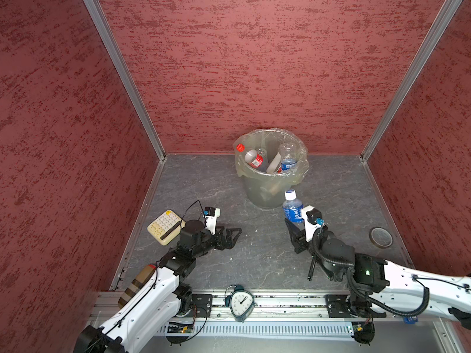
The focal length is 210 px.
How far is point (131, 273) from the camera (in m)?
0.833
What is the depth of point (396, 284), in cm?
47.5
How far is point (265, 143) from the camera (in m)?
0.979
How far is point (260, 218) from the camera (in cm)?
98.6
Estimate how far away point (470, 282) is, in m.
0.457
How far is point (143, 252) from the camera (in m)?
0.889
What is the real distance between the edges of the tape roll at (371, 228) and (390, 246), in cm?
9.8
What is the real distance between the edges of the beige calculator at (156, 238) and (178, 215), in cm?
12.8
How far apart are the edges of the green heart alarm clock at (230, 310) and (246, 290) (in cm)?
7.8
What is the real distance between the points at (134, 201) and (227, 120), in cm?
59.6
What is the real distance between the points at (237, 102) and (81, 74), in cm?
57.2
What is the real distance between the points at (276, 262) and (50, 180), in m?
0.785
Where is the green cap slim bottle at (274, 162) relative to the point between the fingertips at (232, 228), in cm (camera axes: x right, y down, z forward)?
17.7, -26.3, 12.8
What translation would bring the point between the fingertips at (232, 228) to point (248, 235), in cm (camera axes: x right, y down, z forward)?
5.8, 5.6, 11.1
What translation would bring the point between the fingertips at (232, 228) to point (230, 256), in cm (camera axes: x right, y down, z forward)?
-1.3, 12.7, 5.1
